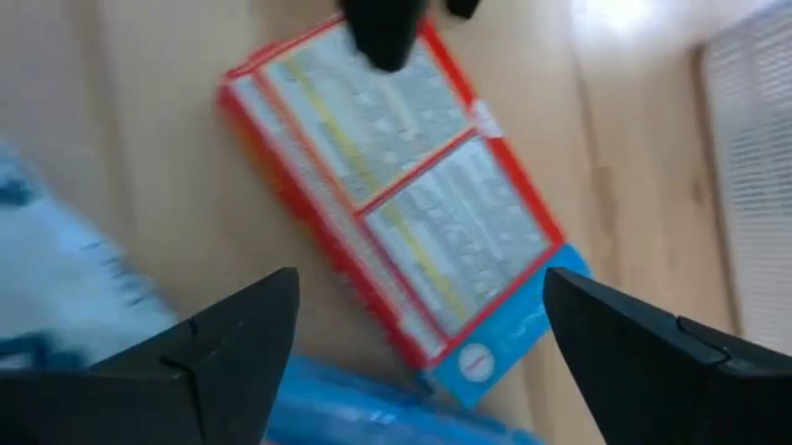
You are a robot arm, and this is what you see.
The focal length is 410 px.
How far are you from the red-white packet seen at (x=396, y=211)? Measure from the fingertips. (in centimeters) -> 2.8cm
